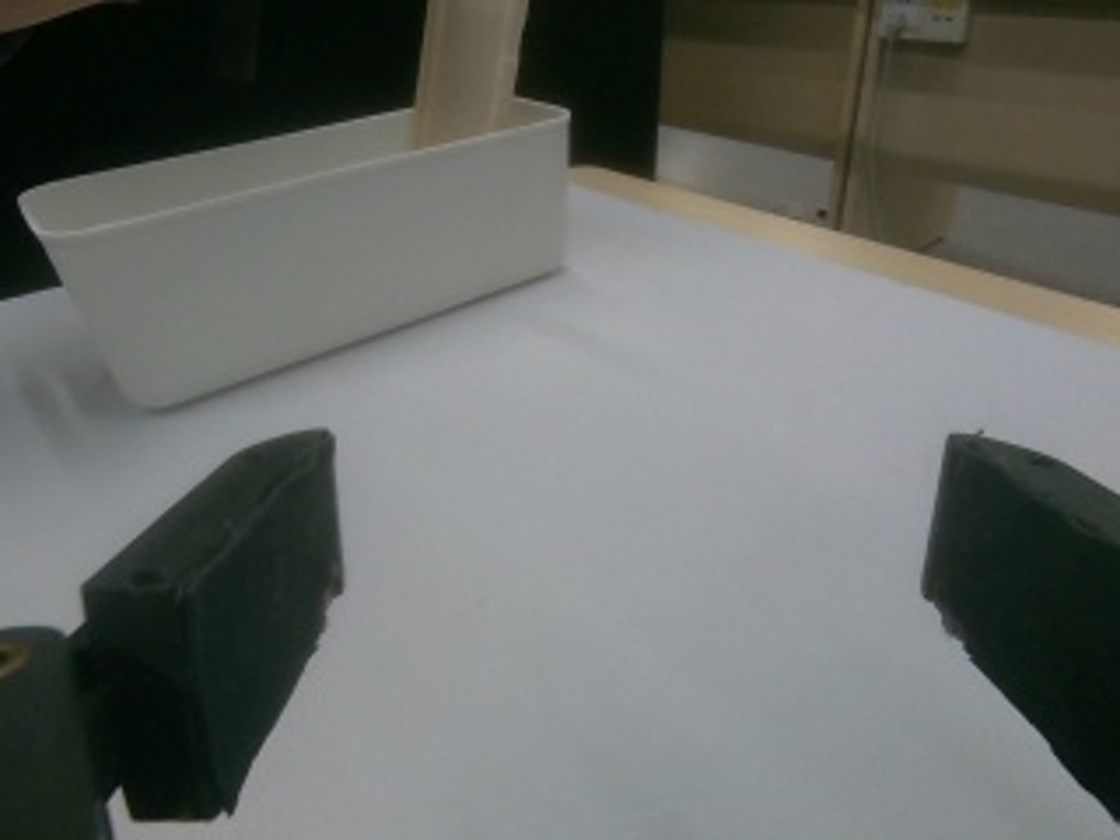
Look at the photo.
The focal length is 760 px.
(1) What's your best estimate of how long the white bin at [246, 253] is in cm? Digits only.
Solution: 25.8
